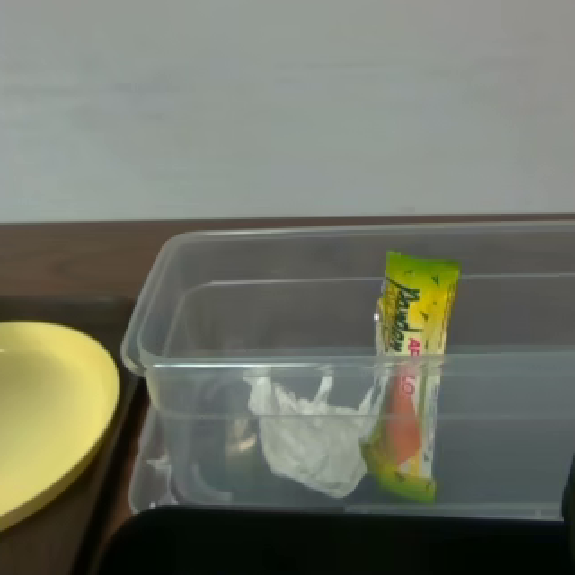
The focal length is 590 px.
<question>Fingertips to the yellow plate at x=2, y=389, what's the distance, in cm?</question>
<answer>33.7 cm.</answer>
<question>Estimate the distance from the fingertips to the snack wrapper. Answer in cm.</question>
<answer>24.4 cm.</answer>
